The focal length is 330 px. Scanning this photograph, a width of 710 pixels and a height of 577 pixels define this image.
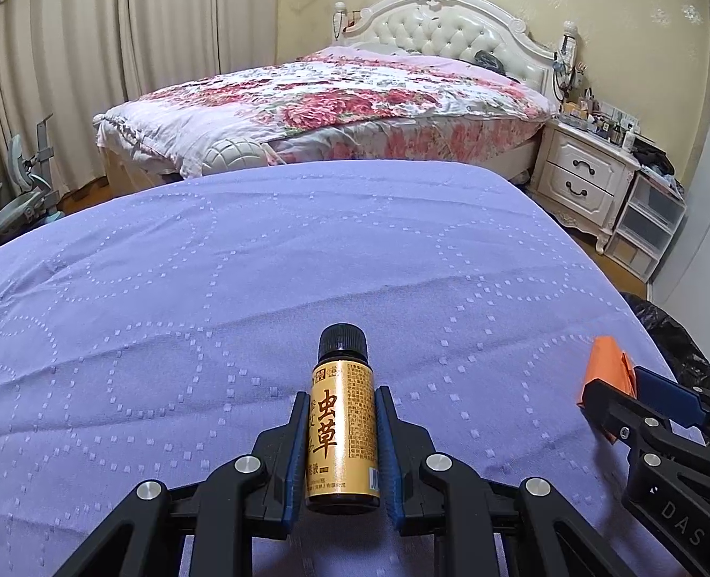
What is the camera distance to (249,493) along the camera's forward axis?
0.208 ft

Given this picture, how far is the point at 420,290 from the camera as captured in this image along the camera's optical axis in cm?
18.8

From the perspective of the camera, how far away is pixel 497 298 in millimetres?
186

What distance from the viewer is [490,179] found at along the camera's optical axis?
1.076 feet

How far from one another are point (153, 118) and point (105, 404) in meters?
0.762

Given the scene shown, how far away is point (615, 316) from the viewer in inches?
7.04

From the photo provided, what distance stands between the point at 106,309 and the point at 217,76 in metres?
1.785

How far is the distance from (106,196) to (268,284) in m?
2.468

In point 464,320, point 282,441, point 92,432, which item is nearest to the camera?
point 282,441

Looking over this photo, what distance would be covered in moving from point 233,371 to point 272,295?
0.053 m

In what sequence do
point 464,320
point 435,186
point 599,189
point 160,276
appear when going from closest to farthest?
point 464,320 < point 160,276 < point 435,186 < point 599,189

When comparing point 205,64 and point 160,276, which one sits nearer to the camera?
point 160,276

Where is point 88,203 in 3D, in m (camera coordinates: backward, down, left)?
(-1.780, -0.693, 1.947)

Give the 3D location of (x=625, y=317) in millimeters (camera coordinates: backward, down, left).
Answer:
(-178, 15, -196)

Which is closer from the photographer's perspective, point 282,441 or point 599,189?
point 282,441

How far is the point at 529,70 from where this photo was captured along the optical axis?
1.462 meters

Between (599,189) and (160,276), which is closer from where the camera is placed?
(160,276)

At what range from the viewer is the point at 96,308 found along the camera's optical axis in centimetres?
16.9

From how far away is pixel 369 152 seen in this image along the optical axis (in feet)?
1.979

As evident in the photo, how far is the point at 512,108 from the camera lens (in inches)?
40.31

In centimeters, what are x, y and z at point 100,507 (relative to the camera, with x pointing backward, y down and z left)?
(-8.4, 9.0, 10.8)

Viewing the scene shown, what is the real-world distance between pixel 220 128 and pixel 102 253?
1.029 feet

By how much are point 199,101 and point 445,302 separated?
0.865m
